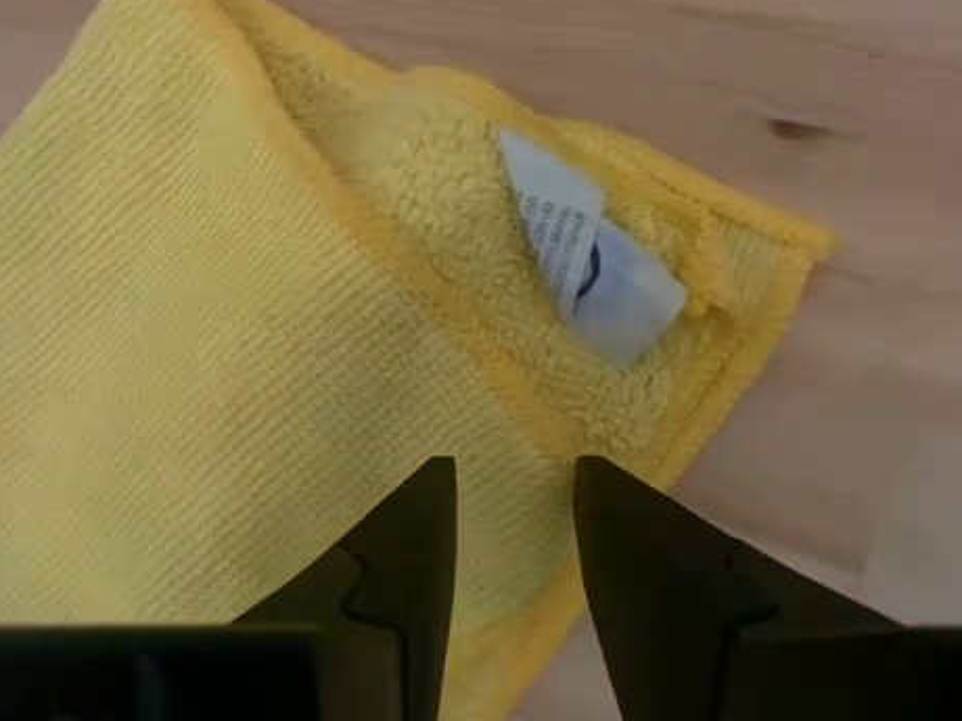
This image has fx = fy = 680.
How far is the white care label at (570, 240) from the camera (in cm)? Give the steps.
Actual size: about 3.9 cm
Edge pixels: (502, 160), (654, 339)
Size in pixels = sqrt((654 - 502)^2 + (339 - 160)^2) = 235 px
Distance = focal length * actual size / size in pixels = 680 * 3.9 / 235 = 11.3 cm
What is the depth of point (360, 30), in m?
0.14
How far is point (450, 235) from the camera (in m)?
0.12
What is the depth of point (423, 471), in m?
0.10
